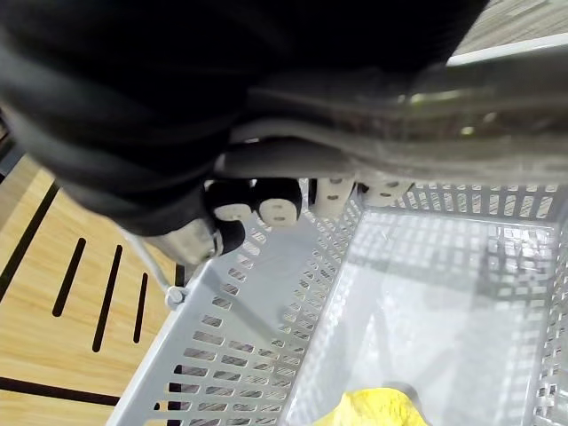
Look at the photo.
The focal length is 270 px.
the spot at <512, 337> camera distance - 23 centimeters
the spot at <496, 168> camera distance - 5 centimeters
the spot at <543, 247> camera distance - 25 centimeters
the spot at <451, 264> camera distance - 28 centimeters
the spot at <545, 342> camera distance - 22 centimeters
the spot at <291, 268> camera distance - 26 centimeters
